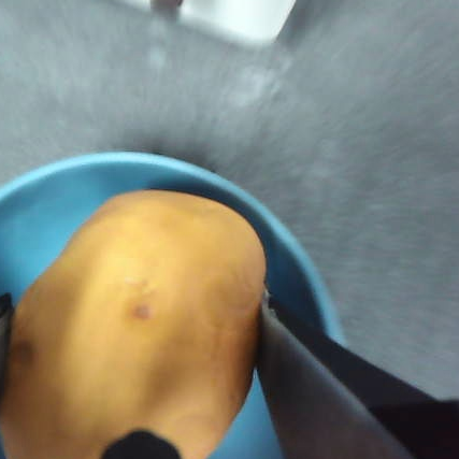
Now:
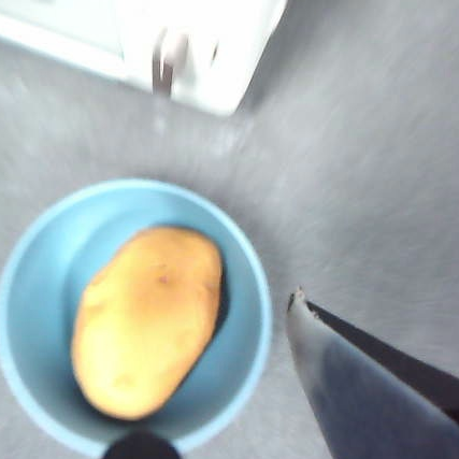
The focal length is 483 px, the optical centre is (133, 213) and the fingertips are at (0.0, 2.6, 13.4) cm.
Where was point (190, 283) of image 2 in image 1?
[197, 319]
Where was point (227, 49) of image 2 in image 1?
out of view
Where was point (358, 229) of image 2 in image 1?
[438, 215]
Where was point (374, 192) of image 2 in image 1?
out of view
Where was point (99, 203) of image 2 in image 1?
[65, 185]
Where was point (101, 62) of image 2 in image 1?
out of view
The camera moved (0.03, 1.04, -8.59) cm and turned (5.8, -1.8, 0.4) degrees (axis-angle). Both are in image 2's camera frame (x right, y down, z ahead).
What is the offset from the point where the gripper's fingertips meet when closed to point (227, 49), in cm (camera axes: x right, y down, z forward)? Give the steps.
Match in image 1: out of view, so can't triangulate
Depth ~ 21.5 cm
Right of the camera = (x - centre x) * depth / focal length = (227 - 133) * 21.5 / 483 = 4.2 cm
Down from the camera = (y - centre y) * depth / focal length = (49 - 213) * 21.5 / 483 = -7.3 cm
Offset = (right, down, depth) - fingertips = (4.2, -7.3, 21.5) - (0.0, 2.6, 13.4) = (4.2, -9.9, 8.1) cm
If I closed now, would that point be between the fingertips? no
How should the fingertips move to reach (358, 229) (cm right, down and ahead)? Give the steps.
Match in image 1: (438, 215)
Lens distortion: small
Without the rotation = (438, 215) rotated by (-5.8, 1.8, -0.4) degrees = (462, 262)
Disparity in x = 462 - 358 = 104 px
Pixels from centre = 462 - 133 = 329 px
Depth = (focal length * move right - pixels from centre * move ahead) / disparity = (483 * 0.03 - 329 * (-8.59)) / 104 = (14.49 - (-2826.11)) / 104 = 2840.6 / 104 = 27.3 cm
Right of the camera = (x - centre x) * depth / focal length = (358 - 133) * 27.3 / 483 = 12.7 cm
Down from the camera = (y - centre y) * depth / focal length = (229 - 213) * 27.3 / 483 = 0.9 cm
Offset = (right, down, depth) - fingertips = (12.7, 0.9, 27.3) - (0.0, 2.6, 13.4) = (12.7, -1.7, 13.9) cm
If I closed now, would that point be between the fingertips? no
